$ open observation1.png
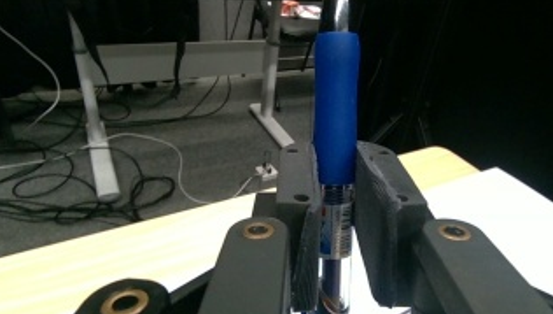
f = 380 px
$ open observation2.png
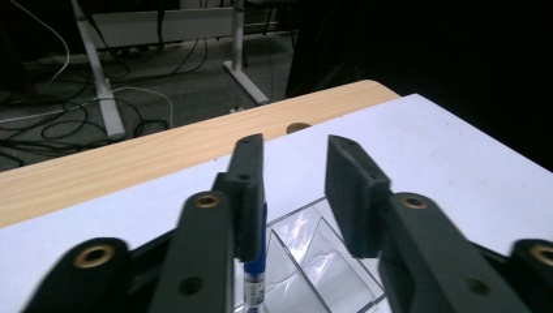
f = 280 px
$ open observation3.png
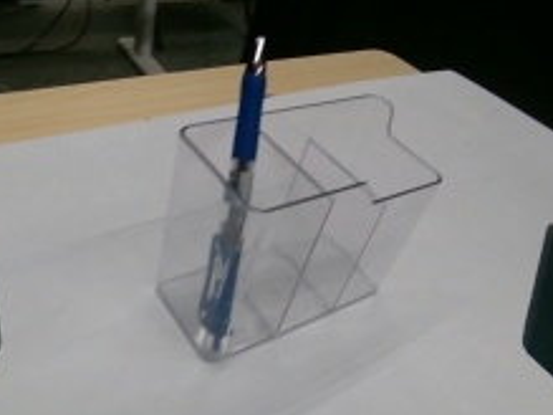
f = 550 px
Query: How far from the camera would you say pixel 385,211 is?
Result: 26.7 cm
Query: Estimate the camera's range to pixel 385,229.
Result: 28.0 cm
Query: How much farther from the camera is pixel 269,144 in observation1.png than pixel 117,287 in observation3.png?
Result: 141.2 cm
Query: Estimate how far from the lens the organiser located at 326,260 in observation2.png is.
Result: 24.9 cm
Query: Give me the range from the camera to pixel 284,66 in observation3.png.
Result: 59.2 cm
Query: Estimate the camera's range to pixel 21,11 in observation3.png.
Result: 192.5 cm
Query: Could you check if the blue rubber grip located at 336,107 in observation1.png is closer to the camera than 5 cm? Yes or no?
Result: no
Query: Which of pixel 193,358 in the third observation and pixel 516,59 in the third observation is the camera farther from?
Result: pixel 516,59 in the third observation
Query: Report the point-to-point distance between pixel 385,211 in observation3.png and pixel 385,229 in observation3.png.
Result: 1.6 cm
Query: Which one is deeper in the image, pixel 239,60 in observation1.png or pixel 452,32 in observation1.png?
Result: pixel 239,60 in observation1.png
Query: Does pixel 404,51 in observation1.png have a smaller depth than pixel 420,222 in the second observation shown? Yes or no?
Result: no
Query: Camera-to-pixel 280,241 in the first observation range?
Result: 6.9 cm
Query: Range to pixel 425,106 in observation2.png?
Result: 47.8 cm
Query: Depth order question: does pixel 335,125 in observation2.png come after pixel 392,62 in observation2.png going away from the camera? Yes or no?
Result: no
